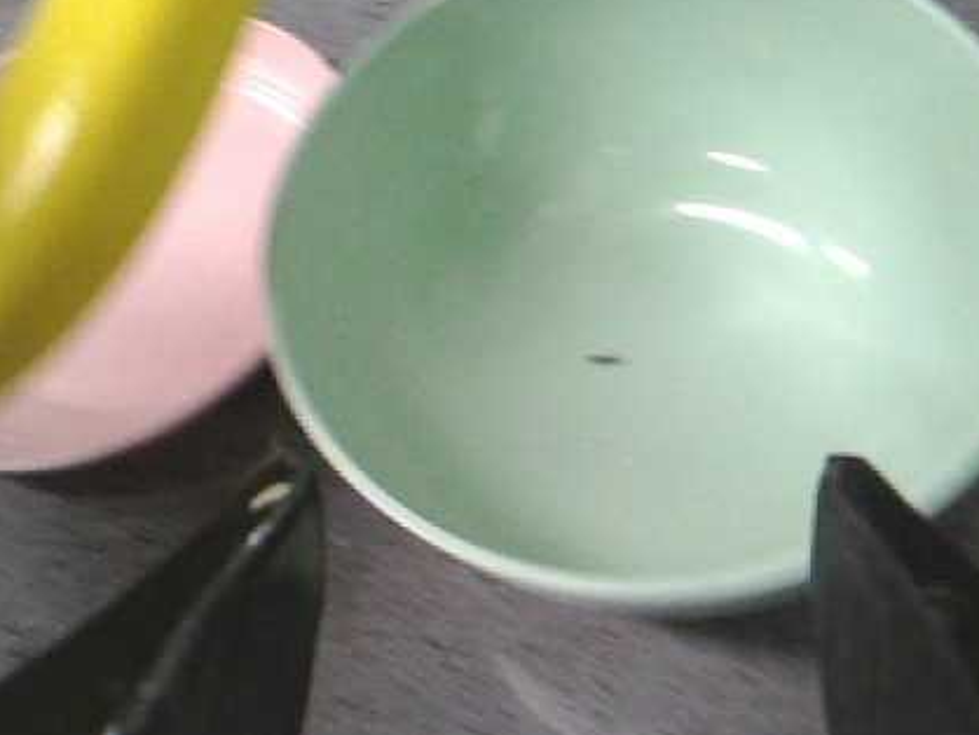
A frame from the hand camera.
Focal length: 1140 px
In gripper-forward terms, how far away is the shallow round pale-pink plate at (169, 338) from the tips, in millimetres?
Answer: 257 millimetres
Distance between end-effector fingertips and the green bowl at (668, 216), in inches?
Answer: 10.3 inches
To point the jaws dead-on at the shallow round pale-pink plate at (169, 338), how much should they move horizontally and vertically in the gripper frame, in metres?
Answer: left by 0.132 metres and down by 0.105 metres
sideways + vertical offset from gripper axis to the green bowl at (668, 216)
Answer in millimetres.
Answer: right by 37 millimetres and down by 59 millimetres
